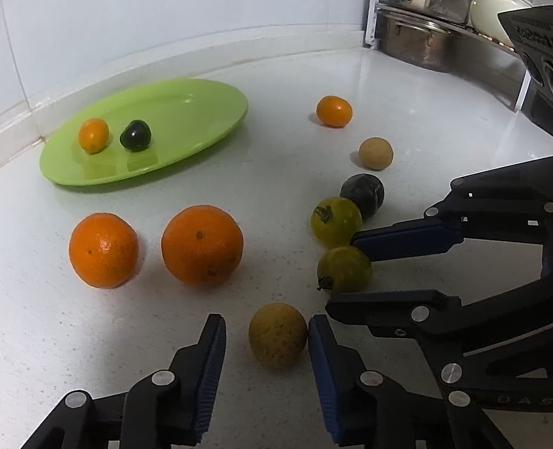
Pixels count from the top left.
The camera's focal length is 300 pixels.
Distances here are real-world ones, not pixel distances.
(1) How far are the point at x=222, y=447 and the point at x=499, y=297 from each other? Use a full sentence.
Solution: The distance of the point at x=222, y=447 from the point at x=499, y=297 is about 11.9 cm.
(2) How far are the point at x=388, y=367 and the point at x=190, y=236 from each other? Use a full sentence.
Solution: The distance of the point at x=388, y=367 from the point at x=190, y=236 is about 11.2 cm.
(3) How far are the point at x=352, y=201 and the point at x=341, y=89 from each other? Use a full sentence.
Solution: The distance of the point at x=352, y=201 from the point at x=341, y=89 is about 26.2 cm.
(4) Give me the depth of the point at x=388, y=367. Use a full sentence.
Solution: From where the picture was taken, the point at x=388, y=367 is about 12.2 cm away.
